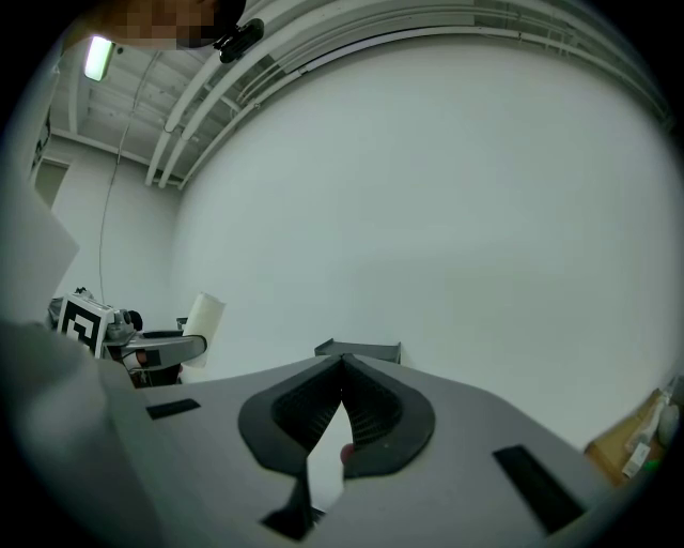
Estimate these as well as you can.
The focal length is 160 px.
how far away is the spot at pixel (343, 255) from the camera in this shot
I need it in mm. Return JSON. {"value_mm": 414}
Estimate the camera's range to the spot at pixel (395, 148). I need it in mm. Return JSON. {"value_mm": 378}
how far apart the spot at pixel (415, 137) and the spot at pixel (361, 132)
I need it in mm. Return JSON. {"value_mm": 181}
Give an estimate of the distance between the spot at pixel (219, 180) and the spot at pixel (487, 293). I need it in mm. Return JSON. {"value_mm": 1494}
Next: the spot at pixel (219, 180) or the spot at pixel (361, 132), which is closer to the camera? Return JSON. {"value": "spot at pixel (361, 132)"}
